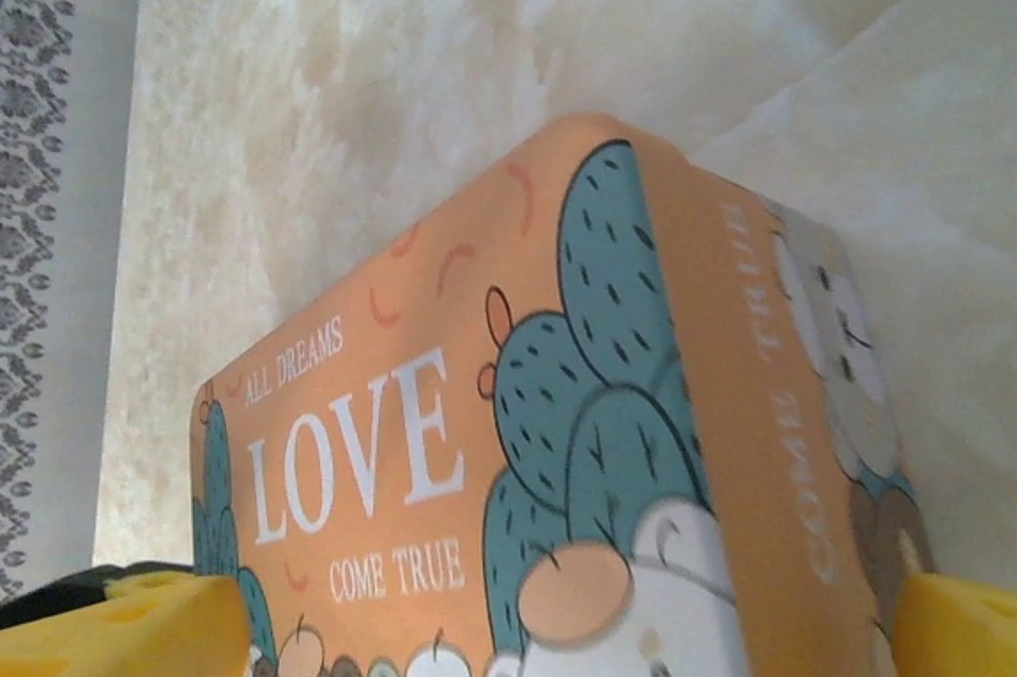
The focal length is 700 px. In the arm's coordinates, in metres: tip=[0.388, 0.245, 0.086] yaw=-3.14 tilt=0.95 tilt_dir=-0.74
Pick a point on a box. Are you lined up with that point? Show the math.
Box: pixel (556, 492)
Going straight down, the gripper lands at: (571, 611)
Offset right in the image ≈ -0.002 m
Offset up in the image ≈ 0.016 m
Image right, in the arm's axes = (cos(yaw), sin(yaw)) = (cos(-3.14), sin(-3.14)) = (-1.000, -0.002)
Image up, in the arm's axes = (-sin(yaw), cos(yaw)) = (0.002, -1.000)
Move = offset right × image right + offset up × image up = -0.002 × (-1.000, -0.002) + 0.016 × (0.002, -1.000) = (0.002, -0.016) m
Target = tip + move = (0.388, 0.245) + (0.002, -0.016) = (0.390, 0.229) m
Distance to move = √(0.002² + (-0.016)²) = 0.016 m
Lined up (within 0.02 m)? 0.016 < 0.02, so yes
